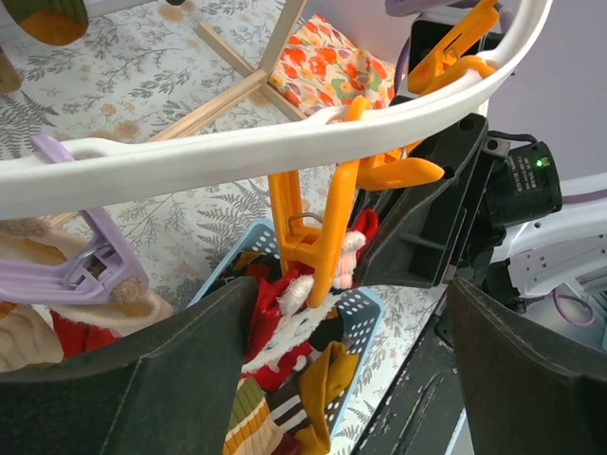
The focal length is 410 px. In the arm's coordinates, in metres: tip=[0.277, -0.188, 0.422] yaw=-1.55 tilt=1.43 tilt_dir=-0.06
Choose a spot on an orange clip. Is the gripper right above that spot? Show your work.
Orange clip: pixel (479, 21)
Spot straight below the gripper: (186, 410)
Error right in the image ≈ 0.039 m
Error up in the image ≈ 0.118 m
Image right, in the arm's axes = (cos(yaw), sin(yaw)) = (cos(-1.55), sin(-1.55)) = (0.021, -1.000)
Image up, in the arm's axes = (-sin(yaw), cos(yaw)) = (1.000, 0.021)
Move = error right * image right + error up * image up = 0.039 * (0.021, -1.000) + 0.118 * (1.000, 0.021) = (0.119, -0.037) m
Target = tip + move = (0.277, -0.188) + (0.119, -0.037) = (0.396, -0.225) m
Distance to move = sqrt(0.119^2 + (-0.037)^2) = 0.125 m
Lined up (within 0.02 m)? 0.125 >= 0.02, so no
